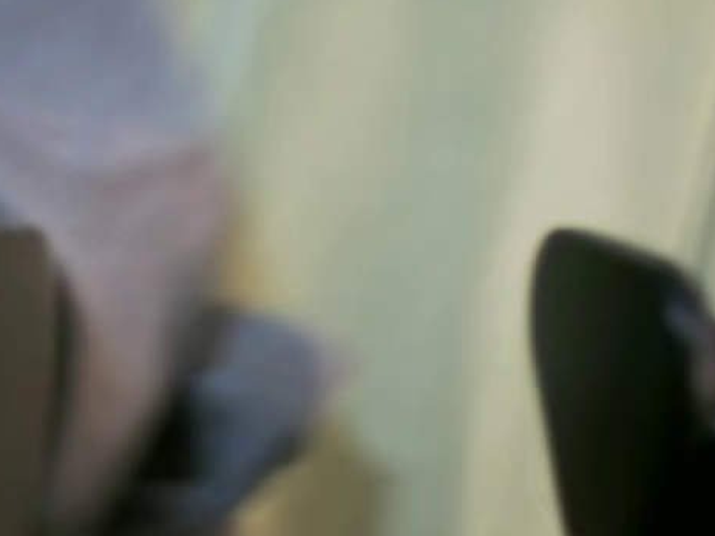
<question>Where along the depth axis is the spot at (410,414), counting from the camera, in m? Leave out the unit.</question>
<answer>0.18</answer>
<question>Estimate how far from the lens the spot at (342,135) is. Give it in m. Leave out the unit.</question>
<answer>0.19</answer>
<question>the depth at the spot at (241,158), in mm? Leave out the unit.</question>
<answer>188</answer>
